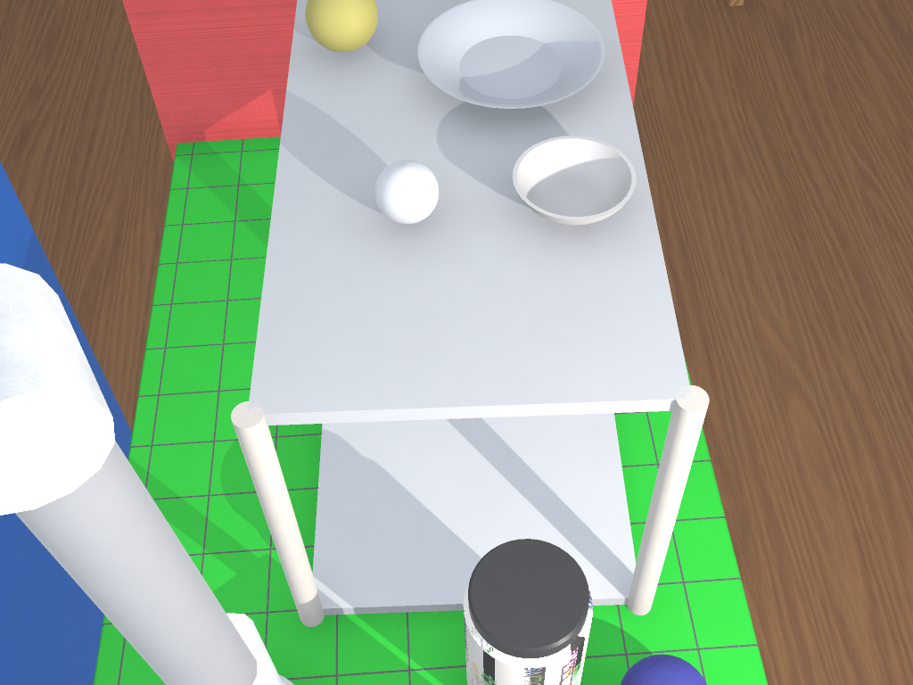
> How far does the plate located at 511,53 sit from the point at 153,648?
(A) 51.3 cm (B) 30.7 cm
A
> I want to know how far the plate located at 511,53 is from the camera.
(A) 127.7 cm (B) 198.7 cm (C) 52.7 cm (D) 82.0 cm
D
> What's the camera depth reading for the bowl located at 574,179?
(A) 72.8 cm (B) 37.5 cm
A
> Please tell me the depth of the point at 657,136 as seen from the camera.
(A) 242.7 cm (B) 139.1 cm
A
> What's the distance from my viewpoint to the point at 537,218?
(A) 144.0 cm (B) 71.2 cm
B
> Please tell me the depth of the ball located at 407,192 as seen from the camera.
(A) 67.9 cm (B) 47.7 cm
A
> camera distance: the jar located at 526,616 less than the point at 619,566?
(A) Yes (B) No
A
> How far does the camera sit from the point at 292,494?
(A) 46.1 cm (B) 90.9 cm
B
